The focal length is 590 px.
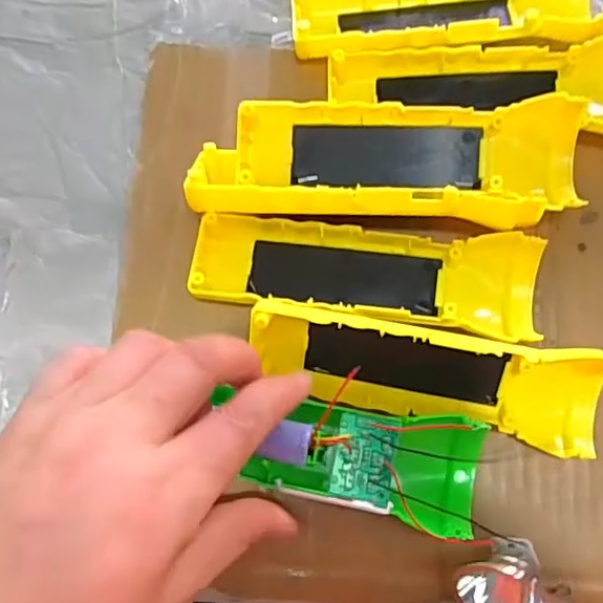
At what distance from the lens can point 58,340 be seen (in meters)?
0.30

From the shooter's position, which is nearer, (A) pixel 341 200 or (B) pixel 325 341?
(A) pixel 341 200

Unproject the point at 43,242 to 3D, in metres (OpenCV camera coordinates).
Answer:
(-0.133, -0.029, 0.318)

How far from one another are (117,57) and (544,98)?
0.745 feet

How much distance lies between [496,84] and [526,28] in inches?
1.19

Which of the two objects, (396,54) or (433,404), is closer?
(433,404)

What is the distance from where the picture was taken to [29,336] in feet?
0.99

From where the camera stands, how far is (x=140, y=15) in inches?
13.86

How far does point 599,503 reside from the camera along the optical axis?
267 millimetres

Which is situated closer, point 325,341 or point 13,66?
point 325,341

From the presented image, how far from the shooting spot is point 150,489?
18.2 cm

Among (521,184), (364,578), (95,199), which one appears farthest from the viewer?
(95,199)

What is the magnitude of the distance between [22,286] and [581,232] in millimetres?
285

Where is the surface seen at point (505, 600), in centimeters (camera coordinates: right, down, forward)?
(8.9, 13.1, 24.6)

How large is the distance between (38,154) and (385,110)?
0.19m

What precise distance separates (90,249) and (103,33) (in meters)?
0.13

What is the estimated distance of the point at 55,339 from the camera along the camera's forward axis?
29.9cm

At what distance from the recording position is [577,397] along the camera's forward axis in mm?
274

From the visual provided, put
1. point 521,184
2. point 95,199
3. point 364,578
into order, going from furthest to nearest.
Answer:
point 95,199 → point 521,184 → point 364,578

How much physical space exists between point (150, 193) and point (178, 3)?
11.7 centimetres

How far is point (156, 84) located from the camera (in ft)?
1.09

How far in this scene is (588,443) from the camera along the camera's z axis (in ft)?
0.86

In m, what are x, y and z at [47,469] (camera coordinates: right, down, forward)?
(-0.079, 0.052, 0.186)
